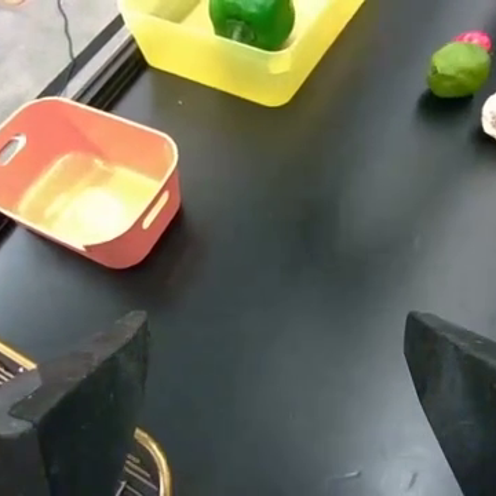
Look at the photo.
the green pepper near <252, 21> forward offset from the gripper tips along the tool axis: 0.356 meters.
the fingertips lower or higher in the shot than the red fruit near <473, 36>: Lower.
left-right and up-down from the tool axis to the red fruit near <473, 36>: Right 0.198 meters, up 0.102 meters.
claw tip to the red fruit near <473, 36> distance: 0.410 meters.
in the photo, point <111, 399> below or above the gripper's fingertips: Below.
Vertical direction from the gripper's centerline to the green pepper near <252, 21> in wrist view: Up.
